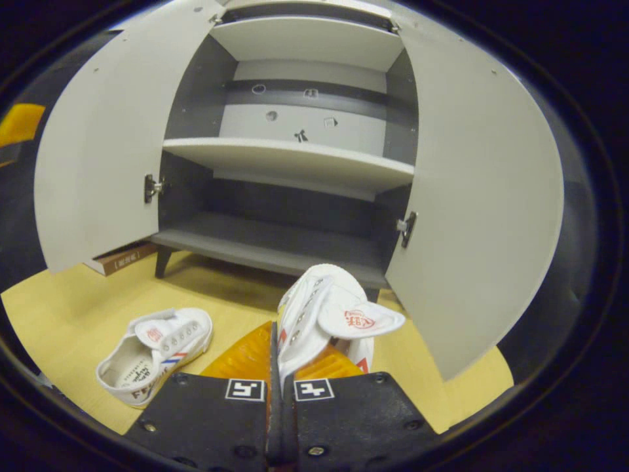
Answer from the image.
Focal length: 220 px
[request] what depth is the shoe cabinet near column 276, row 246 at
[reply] around 0.382 metres
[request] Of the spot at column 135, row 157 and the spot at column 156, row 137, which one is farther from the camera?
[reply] the spot at column 156, row 137
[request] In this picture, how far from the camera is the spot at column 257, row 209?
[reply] around 0.587 metres
